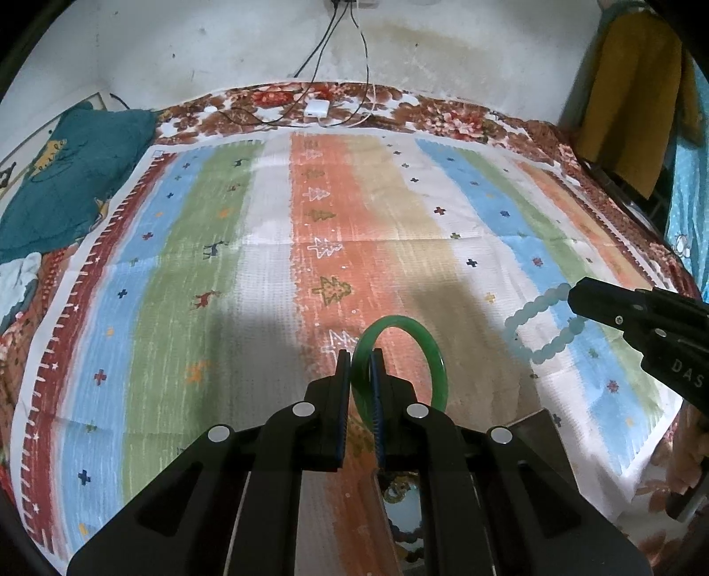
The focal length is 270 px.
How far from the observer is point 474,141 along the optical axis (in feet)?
2.360

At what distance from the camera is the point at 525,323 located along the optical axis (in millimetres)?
288

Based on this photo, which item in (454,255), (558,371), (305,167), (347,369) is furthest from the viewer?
(305,167)

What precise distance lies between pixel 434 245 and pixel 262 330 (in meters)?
0.245

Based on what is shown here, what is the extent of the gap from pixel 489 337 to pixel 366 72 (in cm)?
95.5

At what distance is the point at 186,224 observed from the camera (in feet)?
1.094

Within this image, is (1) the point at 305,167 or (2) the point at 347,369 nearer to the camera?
(2) the point at 347,369

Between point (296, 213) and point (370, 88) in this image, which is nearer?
point (296, 213)

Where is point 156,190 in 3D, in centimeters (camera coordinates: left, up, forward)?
(38.9, 19.6, 38.9)

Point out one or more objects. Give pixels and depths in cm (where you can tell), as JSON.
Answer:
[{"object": "green bangle", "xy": [437, 368]}, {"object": "white charger", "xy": [317, 109], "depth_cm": 67.7}, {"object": "pale blue bead bracelet", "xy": [527, 332]}]

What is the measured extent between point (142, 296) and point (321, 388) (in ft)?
0.951

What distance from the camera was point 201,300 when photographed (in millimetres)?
257

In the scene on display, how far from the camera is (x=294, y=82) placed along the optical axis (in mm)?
716

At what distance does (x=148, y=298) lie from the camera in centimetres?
24.7

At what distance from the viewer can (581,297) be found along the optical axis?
0.397 feet

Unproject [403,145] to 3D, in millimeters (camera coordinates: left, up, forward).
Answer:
(-107, 354, 584)

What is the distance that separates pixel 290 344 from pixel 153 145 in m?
0.723

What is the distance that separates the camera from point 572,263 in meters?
0.392
